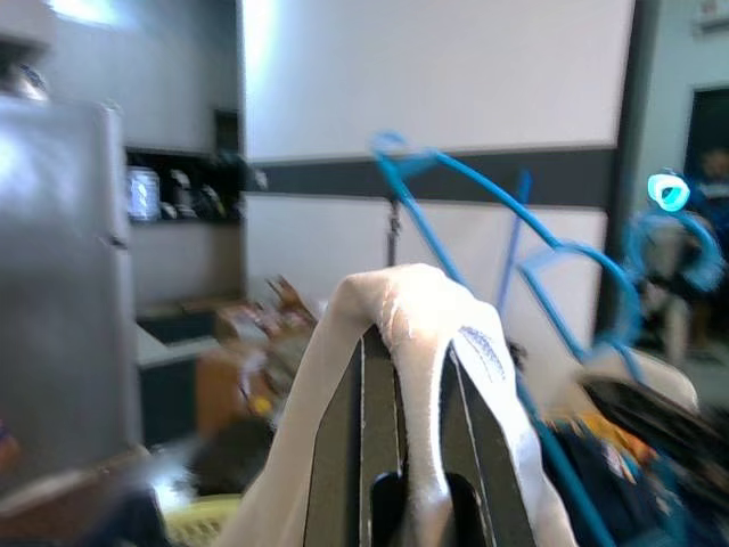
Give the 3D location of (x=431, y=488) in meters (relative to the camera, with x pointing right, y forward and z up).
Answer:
(0.009, 0.068, -0.032)

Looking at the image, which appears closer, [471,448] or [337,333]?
[471,448]

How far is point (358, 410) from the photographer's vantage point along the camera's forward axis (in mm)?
76

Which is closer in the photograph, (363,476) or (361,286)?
(363,476)

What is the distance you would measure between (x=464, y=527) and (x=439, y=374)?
0.076 feet

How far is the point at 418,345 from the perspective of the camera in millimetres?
82

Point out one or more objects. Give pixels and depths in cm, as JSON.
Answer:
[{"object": "white cloth", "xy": [422, 319], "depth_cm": 8.7}]

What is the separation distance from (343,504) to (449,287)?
0.055 m

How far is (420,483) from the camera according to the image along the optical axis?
6.8 cm

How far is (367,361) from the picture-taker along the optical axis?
3.36 inches

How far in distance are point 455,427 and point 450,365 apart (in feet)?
0.044

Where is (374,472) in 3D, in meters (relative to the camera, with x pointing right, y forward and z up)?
(0.001, 0.067, -0.029)

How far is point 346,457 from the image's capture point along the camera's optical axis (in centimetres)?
7.0

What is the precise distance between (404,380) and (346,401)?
0.011 meters

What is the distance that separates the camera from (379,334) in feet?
0.301

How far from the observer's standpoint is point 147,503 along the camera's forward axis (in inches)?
15.65

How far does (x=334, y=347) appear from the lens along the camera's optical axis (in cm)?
11.5
